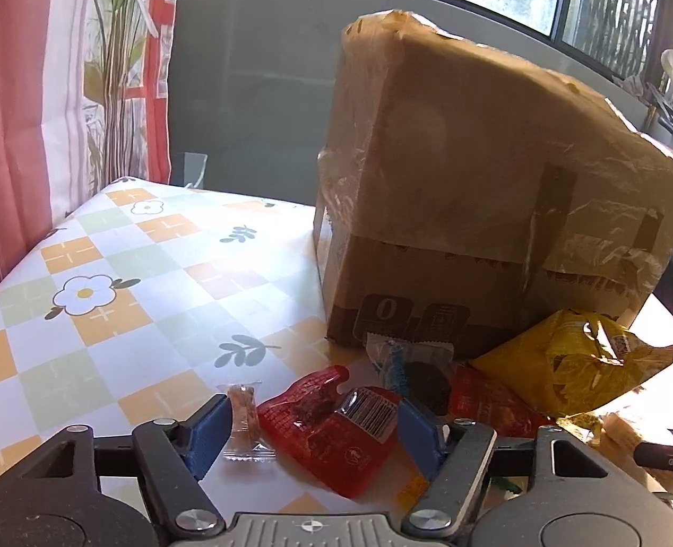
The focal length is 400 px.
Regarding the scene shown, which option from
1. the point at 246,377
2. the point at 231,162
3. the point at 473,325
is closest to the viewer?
the point at 246,377

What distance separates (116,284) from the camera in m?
0.293

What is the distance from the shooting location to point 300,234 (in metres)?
0.427

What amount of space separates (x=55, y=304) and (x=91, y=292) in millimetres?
33

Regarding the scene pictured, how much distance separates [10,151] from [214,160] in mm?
1144

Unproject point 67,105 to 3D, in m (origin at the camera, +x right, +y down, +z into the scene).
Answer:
(-0.317, -0.212, 0.366)

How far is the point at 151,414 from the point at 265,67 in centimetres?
130.9

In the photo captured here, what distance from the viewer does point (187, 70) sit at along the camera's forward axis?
1183 mm

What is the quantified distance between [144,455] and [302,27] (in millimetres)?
1413

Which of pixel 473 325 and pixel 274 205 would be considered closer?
pixel 473 325

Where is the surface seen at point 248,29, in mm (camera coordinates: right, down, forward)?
(-284, -839, 1148)

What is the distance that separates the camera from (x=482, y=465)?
0.076 meters

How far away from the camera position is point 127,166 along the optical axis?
567 millimetres

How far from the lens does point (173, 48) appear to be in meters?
1.130

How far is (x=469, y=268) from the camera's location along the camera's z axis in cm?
24.8

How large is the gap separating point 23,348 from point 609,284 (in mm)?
443

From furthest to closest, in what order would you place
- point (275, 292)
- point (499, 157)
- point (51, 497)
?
point (275, 292) > point (499, 157) > point (51, 497)

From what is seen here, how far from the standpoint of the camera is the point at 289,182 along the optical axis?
1.479 meters

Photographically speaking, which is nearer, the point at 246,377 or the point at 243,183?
the point at 246,377

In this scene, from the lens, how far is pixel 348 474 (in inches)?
7.50

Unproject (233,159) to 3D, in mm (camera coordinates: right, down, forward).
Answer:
(-374, -426, 1393)

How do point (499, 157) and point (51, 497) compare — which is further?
point (499, 157)

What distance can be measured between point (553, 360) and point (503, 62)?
0.166 m
